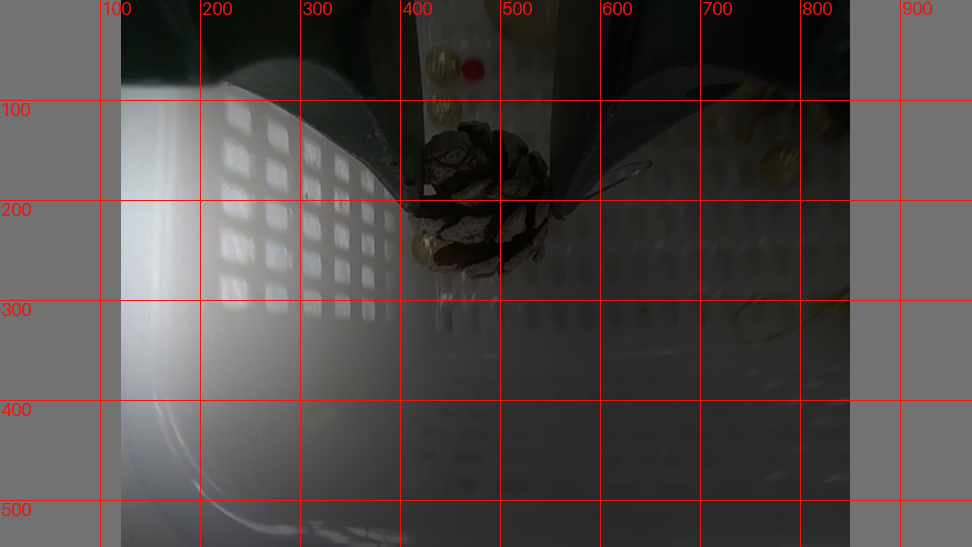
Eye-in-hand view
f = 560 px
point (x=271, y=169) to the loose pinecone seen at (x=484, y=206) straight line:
53 millimeters
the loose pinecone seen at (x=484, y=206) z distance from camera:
138 millimeters
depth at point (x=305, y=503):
102 millimeters
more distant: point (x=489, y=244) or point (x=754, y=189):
point (x=754, y=189)
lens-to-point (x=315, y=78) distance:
67 millimeters
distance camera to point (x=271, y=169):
135 millimeters
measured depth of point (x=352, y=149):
99 millimeters
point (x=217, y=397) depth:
109 millimeters
